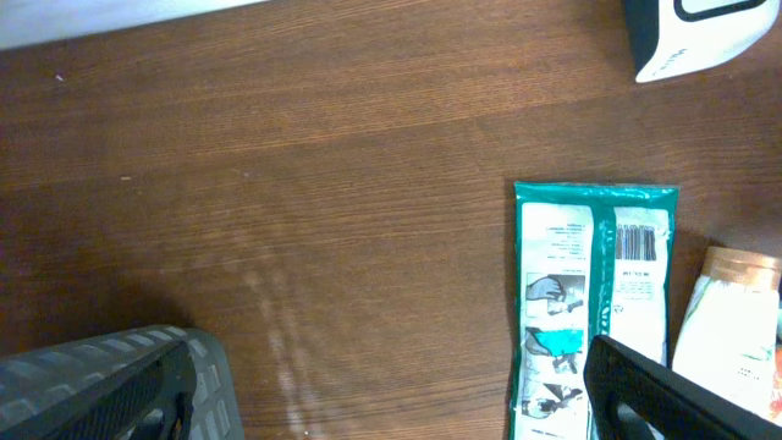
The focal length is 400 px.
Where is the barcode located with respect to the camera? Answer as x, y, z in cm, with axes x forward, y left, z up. 34.4, -21.1, -1.4
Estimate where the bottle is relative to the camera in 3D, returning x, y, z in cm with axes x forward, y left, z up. 31.9, -27.0, -11.0
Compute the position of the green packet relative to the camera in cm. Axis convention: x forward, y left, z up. 34.6, -17.6, -0.8
